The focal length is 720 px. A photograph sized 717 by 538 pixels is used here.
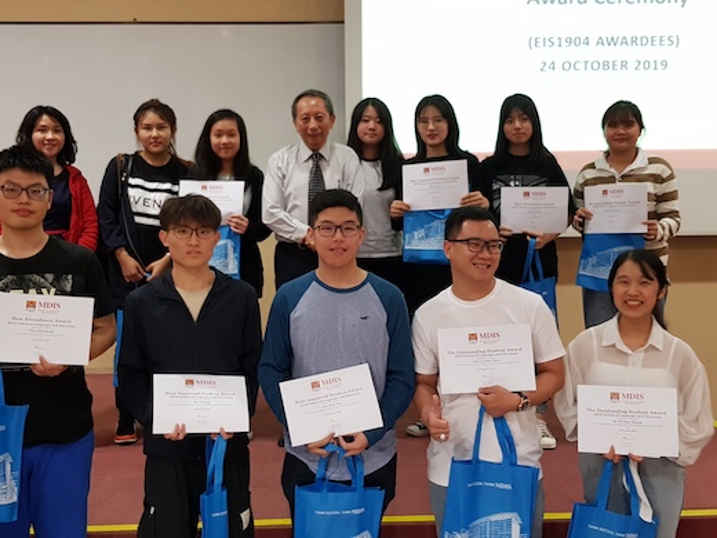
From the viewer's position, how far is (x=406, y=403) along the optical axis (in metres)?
1.91

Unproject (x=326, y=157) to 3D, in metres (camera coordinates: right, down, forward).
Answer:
(-0.13, -0.45, 2.94)

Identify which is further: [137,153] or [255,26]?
[255,26]

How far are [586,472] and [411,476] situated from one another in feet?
3.07

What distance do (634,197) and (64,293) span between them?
2105 millimetres

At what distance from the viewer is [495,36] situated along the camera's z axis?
4.03 metres

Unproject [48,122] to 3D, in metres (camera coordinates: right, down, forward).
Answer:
(-1.24, -0.59, 2.88)

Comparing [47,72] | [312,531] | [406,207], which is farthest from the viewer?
[47,72]

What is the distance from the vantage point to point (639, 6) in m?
4.04

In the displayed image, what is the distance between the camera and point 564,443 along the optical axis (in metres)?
3.21

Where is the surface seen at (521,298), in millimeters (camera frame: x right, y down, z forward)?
(448, 81, 1982)

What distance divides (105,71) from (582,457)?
11.2 ft

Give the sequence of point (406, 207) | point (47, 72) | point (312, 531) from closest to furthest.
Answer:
1. point (312, 531)
2. point (406, 207)
3. point (47, 72)

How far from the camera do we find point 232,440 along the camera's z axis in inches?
75.8

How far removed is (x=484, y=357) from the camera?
6.20 ft

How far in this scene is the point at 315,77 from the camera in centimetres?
421

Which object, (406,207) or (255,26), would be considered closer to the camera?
(406,207)

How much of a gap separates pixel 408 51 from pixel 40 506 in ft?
9.73

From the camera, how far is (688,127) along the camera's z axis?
4128mm

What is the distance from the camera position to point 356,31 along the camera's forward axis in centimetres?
395

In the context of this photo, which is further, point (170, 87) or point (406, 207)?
point (170, 87)

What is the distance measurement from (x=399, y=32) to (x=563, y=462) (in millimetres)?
2403

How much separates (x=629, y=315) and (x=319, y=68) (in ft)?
8.96
